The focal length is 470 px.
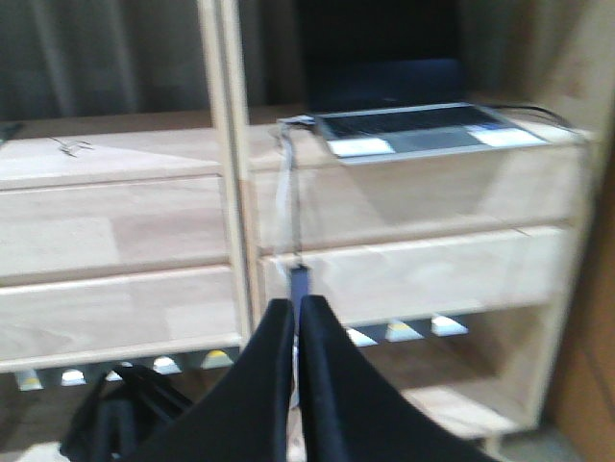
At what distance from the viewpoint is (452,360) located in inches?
48.08

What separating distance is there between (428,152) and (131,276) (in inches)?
18.65

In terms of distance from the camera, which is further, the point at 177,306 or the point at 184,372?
the point at 184,372

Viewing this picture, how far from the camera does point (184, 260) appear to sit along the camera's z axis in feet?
2.390

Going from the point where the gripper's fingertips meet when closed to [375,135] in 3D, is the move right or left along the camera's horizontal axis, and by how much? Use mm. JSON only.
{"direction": "right", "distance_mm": 118}

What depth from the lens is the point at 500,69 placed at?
3.337 feet

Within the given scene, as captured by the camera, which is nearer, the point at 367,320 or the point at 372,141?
the point at 372,141

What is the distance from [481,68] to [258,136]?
55.0 centimetres

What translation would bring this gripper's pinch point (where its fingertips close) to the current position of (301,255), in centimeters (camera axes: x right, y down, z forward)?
(0.6, 4.1, 63.5)

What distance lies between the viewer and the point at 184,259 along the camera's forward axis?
0.728 metres

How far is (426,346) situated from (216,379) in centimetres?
54.9

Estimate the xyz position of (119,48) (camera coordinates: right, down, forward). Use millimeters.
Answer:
(-344, -314, 930)

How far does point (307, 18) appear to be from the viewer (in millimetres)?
842

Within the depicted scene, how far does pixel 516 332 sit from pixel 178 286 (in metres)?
0.761

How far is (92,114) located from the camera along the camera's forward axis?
0.972m

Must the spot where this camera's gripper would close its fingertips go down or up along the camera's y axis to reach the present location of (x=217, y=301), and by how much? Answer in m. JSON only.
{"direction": "down", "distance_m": 0.117}

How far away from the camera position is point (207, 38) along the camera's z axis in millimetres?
599

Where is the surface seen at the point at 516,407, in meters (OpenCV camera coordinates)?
(0.494, 0.443, 1.084)

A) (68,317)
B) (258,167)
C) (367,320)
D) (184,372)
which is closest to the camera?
(258,167)

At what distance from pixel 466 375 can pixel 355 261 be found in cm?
60.2

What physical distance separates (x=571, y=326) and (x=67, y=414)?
115.2cm

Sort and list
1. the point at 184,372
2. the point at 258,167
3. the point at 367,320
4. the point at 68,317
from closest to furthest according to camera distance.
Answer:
the point at 258,167
the point at 68,317
the point at 367,320
the point at 184,372

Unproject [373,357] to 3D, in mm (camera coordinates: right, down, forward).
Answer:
(197, 380, 1237)

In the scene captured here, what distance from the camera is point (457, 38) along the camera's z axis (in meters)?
0.873

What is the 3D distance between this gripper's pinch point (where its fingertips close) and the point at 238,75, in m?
0.554

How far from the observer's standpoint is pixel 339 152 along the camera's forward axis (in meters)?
0.665

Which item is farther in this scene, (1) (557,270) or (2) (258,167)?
(1) (557,270)
